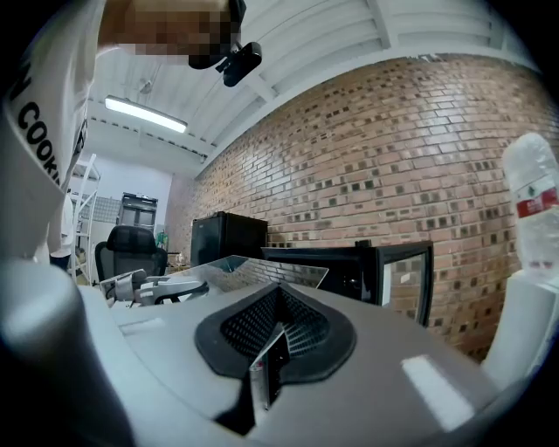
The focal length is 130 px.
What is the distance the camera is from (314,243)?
72.4 centimetres

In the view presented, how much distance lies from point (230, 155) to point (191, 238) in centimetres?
121.0

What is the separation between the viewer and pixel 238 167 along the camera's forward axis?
135.6cm

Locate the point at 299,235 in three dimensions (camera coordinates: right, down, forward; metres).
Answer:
(0.114, 0.094, 0.790)

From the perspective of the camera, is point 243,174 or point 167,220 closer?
point 243,174

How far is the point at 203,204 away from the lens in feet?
6.159

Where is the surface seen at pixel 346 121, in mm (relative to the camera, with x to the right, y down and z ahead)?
(418, -621, 671)

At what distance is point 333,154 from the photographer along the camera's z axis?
2.339ft

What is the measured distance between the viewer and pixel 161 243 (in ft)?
12.548

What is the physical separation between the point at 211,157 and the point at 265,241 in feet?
6.470

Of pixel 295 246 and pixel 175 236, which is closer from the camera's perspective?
pixel 295 246

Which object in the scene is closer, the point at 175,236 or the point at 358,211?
the point at 358,211

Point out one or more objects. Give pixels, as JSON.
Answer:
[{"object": "glass", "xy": [262, 272]}]

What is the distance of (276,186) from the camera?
961 millimetres

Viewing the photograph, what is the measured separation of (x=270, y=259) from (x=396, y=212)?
0.595 meters

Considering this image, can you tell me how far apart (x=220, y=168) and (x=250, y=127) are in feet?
2.201

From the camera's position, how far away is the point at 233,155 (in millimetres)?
1470

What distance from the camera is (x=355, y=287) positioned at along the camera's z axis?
11.69 inches
